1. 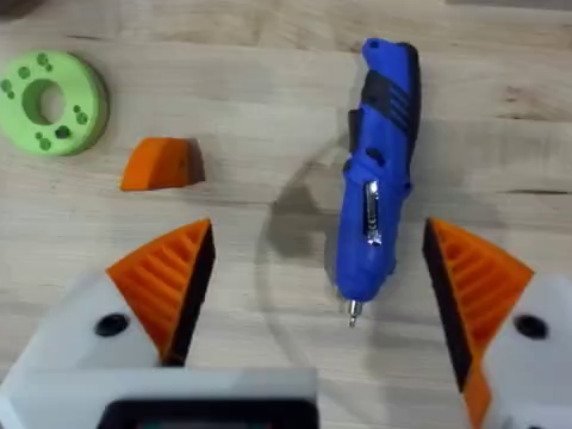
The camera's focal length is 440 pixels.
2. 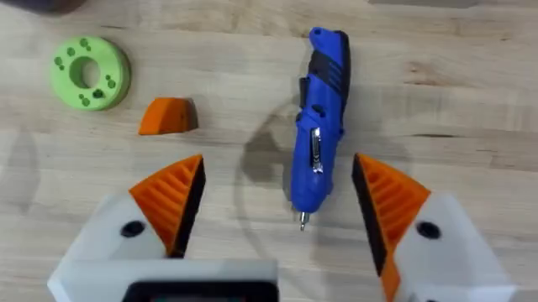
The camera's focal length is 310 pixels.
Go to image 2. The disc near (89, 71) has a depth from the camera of 376 mm.
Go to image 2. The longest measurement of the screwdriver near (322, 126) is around 197 mm.
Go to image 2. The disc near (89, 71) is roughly 91 mm across.
